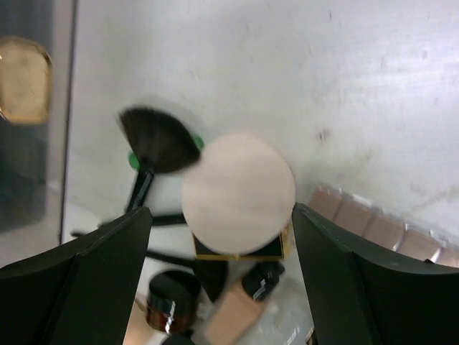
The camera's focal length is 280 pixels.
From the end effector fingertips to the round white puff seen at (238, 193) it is 2.0 in.
